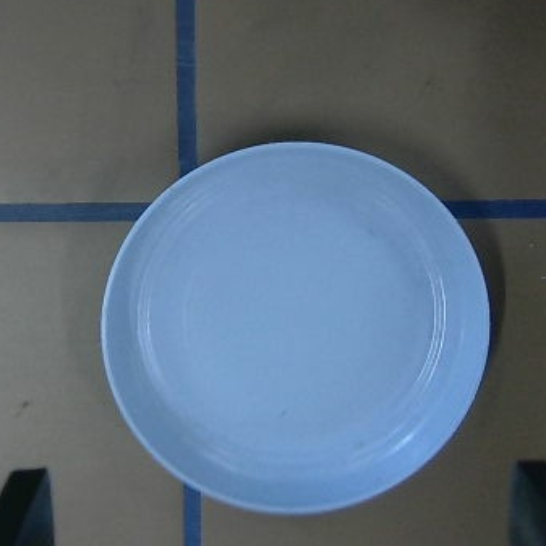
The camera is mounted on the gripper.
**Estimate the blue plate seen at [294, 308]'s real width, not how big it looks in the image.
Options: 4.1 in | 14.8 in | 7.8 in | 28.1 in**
7.8 in

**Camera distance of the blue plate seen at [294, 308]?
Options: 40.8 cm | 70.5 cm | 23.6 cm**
40.8 cm

